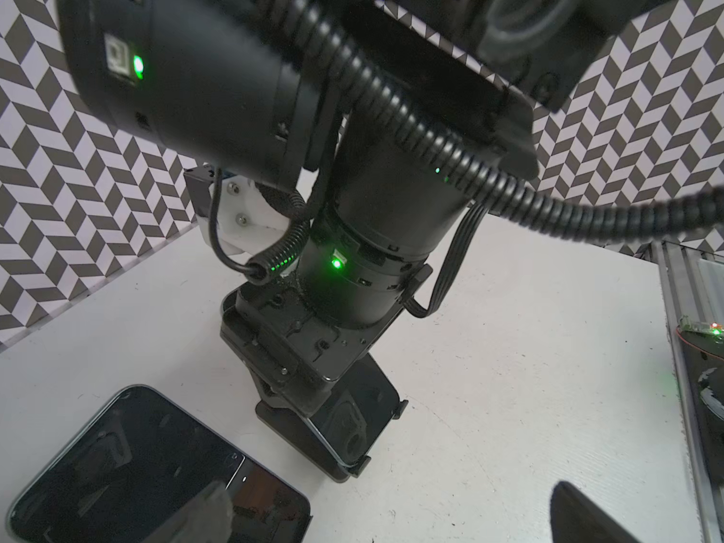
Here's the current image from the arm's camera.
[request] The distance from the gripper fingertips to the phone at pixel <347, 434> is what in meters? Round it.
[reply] 0.16 m.
